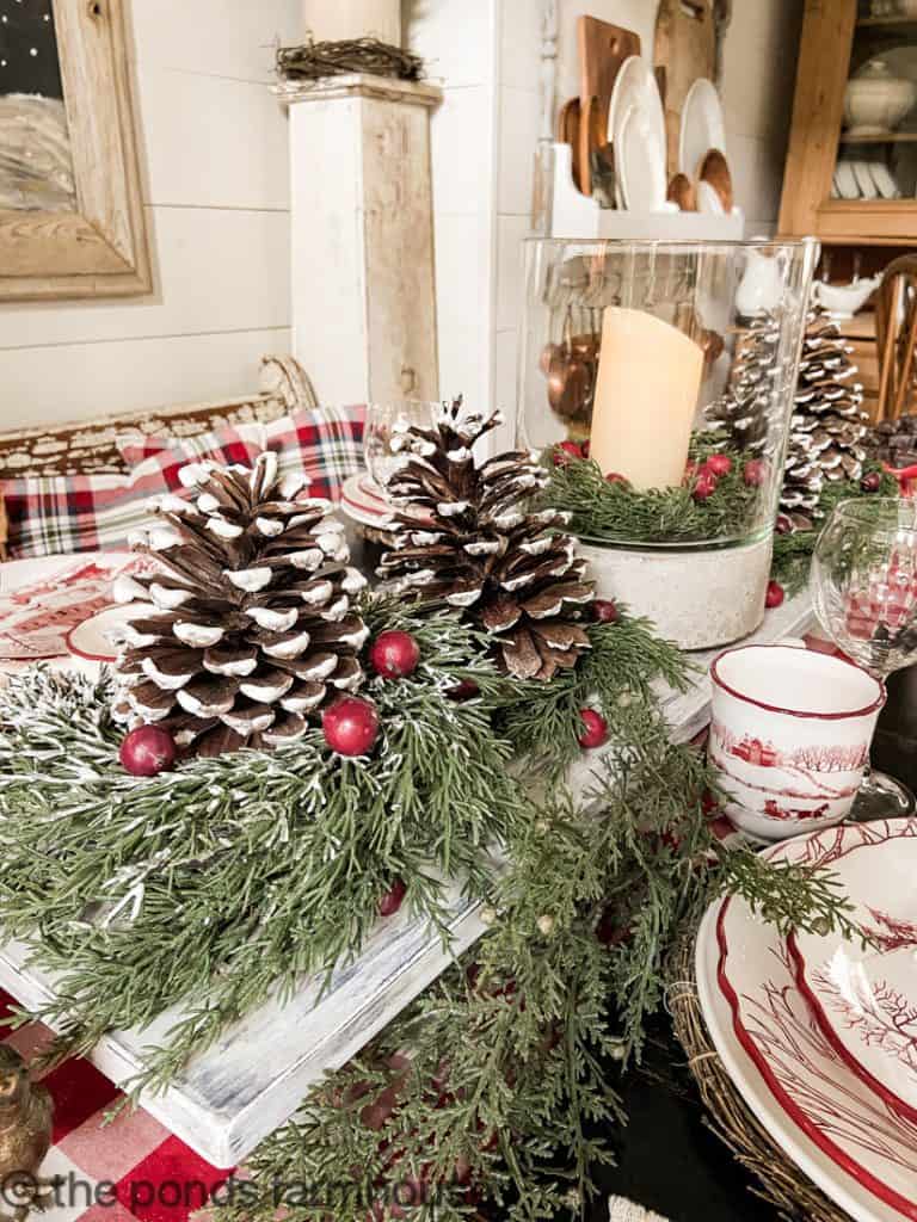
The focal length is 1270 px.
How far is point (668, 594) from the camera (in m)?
0.917
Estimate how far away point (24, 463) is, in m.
1.397
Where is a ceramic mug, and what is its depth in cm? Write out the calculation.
Location: (792, 735)
Edge pixels: (786, 835), (794, 648)
Size in pixels = √((794 − 786)² + (835 − 648)²) = 187 px
True size ≈ 11.5 cm
Depth = focal length × true size / size in pixels = 1270 × 11.5 / 187 = 78.1 cm
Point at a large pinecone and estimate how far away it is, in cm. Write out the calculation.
Location: (240, 612)
Edge pixels: (210, 754), (274, 456)
Size in pixels = √((274 − 210)² + (754 − 456)²) = 305 px
True size ≈ 16.2 cm
Depth = focal length × true size / size in pixels = 1270 × 16.2 / 305 = 67.5 cm
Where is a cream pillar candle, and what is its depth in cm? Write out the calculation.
Location: (644, 399)
Edge pixels: (641, 489), (644, 310)
Size in pixels = √((644 − 641)² + (489 − 310)²) = 179 px
True size ≈ 12.9 cm
Depth = focal length × true size / size in pixels = 1270 × 12.9 / 179 = 91.5 cm
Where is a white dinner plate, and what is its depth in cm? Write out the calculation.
Location: (639, 137)
Edge pixels: (632, 55), (645, 211)
Size in pixels = √((645 − 632)² + (211 − 55)²) = 157 px
True size ≈ 26.2 cm
Depth = focal length × true size / size in pixels = 1270 × 26.2 / 157 = 211.9 cm
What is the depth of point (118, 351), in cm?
162.2
